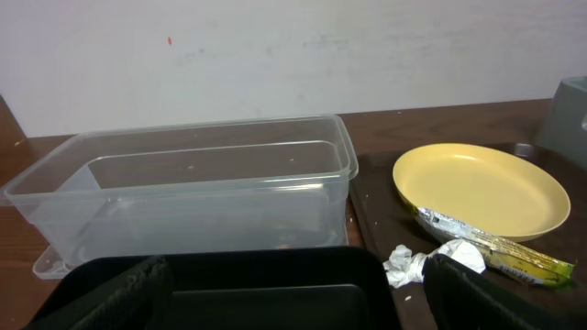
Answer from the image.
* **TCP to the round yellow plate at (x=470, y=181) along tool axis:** 26.2 cm
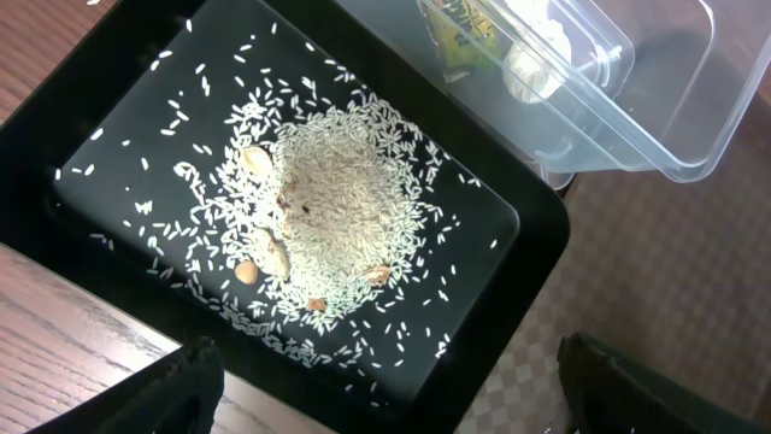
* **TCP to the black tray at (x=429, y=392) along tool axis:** 10.9 cm
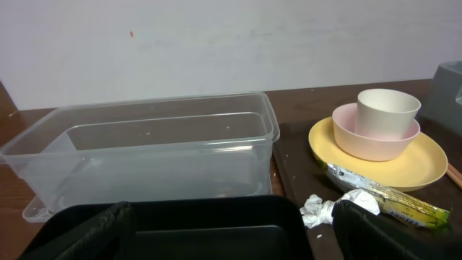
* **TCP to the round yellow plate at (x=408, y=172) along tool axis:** 19.2 cm
